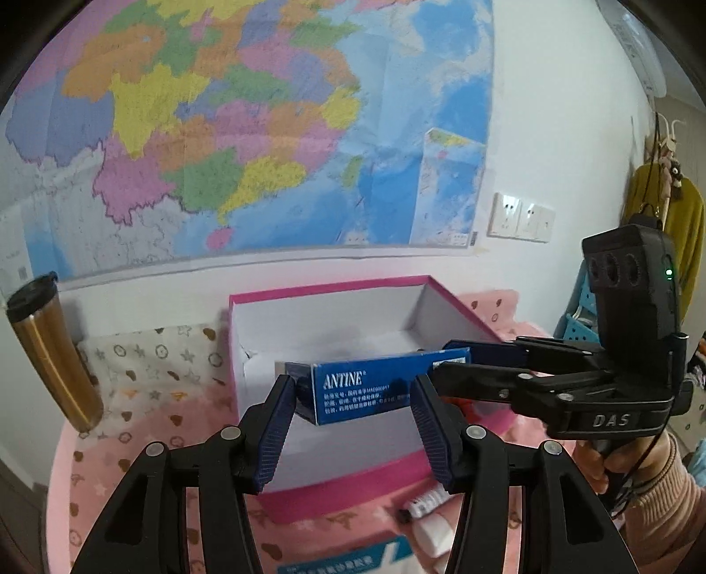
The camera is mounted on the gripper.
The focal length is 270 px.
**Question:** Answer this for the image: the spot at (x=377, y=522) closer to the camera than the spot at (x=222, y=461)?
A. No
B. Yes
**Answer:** A

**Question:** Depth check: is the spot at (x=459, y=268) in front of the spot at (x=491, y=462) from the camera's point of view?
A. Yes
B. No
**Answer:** B

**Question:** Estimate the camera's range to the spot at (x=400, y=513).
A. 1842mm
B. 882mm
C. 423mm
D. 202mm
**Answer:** D

